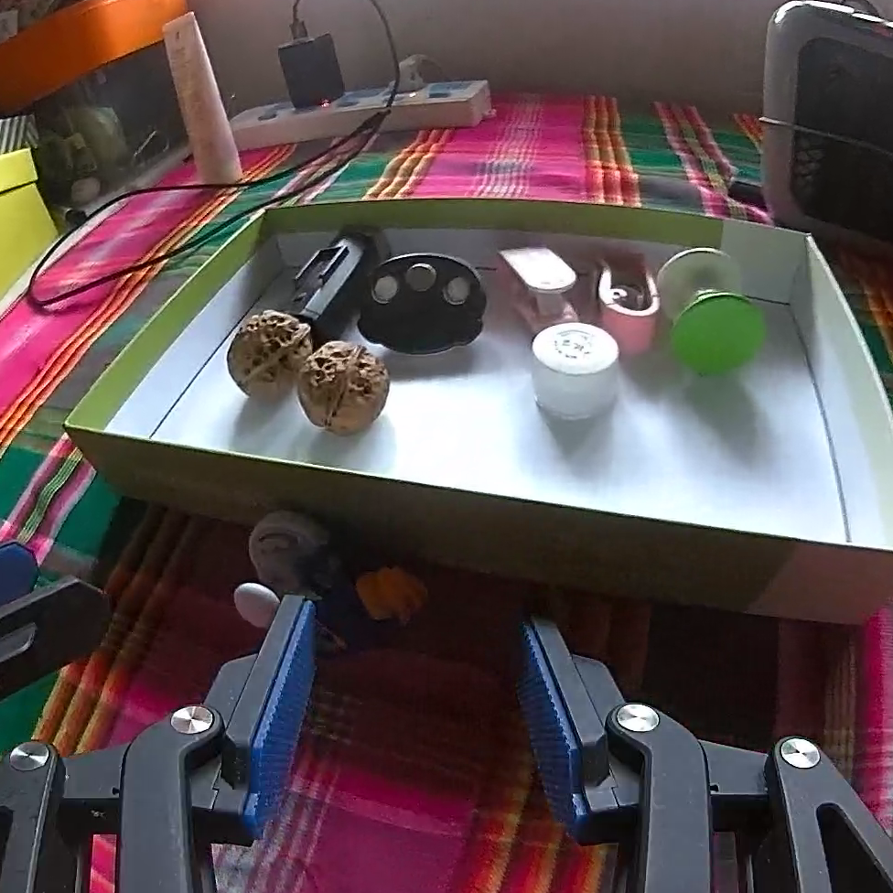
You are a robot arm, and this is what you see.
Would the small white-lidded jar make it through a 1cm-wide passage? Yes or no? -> no
